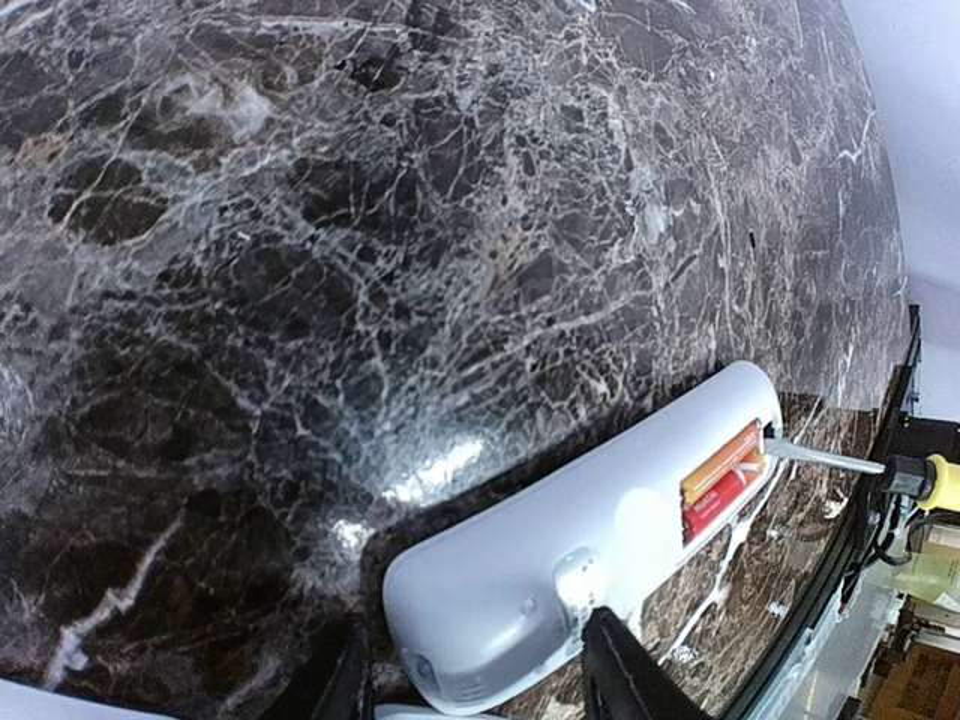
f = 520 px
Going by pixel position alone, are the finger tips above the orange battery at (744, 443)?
no
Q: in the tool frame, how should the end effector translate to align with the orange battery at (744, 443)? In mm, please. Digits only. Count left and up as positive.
-79, 10
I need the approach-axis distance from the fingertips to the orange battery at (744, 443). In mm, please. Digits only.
52
